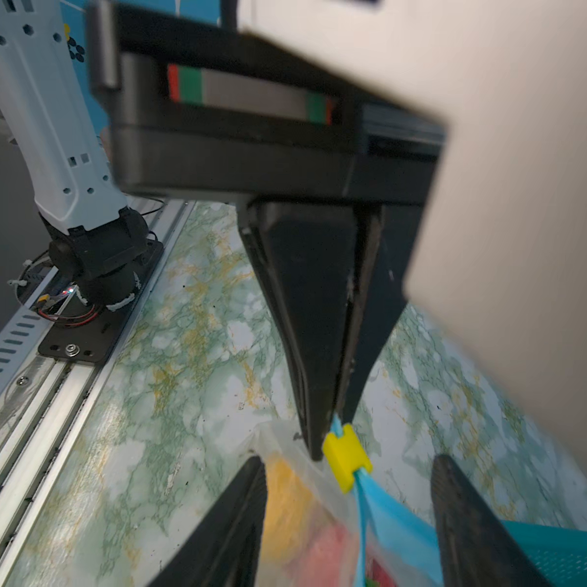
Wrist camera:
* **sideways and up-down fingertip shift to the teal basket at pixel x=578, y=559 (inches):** 10 to the right and 13 down
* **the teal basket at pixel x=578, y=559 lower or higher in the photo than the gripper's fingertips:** lower
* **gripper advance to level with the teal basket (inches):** 5
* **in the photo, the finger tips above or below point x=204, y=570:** above
